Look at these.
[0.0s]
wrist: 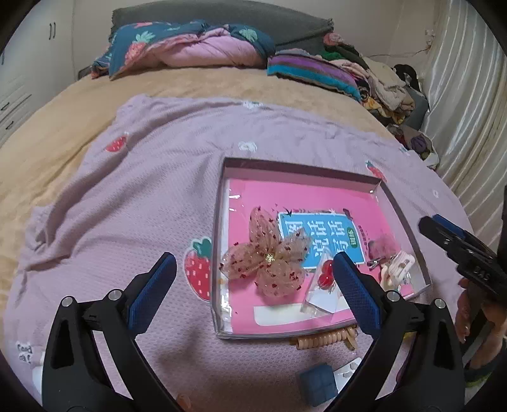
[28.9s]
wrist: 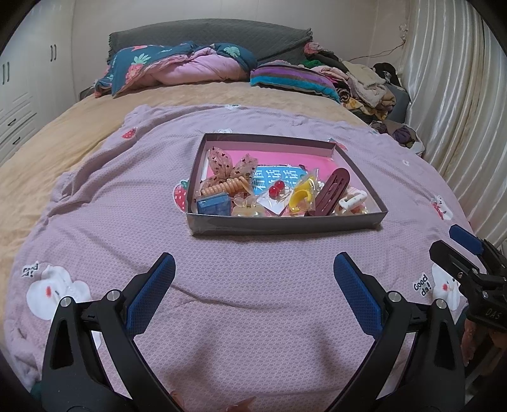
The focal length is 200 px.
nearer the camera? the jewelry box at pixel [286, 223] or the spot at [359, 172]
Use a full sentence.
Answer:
Between the jewelry box at pixel [286, 223] and the spot at [359, 172], the one closer to the camera is the jewelry box at pixel [286, 223].
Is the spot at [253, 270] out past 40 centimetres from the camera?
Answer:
no
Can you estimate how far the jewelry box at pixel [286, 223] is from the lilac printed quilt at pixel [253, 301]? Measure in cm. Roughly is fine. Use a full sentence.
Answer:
Measured in 3D, the distance from the lilac printed quilt at pixel [253, 301] to the jewelry box at pixel [286, 223] is 10 centimetres.
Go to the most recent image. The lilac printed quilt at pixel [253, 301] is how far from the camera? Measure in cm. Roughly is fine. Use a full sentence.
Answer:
By my estimate, the lilac printed quilt at pixel [253, 301] is 18 centimetres from the camera.
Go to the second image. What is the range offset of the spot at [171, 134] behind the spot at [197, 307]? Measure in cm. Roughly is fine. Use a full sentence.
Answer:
Along the viewing axis, the spot at [171, 134] lies beyond the spot at [197, 307] by 24 centimetres.
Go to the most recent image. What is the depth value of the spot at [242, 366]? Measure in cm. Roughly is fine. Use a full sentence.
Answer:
The distance from the camera to the spot at [242, 366] is 13 centimetres.
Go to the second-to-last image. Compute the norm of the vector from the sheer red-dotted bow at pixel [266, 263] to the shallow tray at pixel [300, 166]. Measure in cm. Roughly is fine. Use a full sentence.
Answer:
The direct distance between the sheer red-dotted bow at pixel [266, 263] and the shallow tray at pixel [300, 166] works out to 17 centimetres.
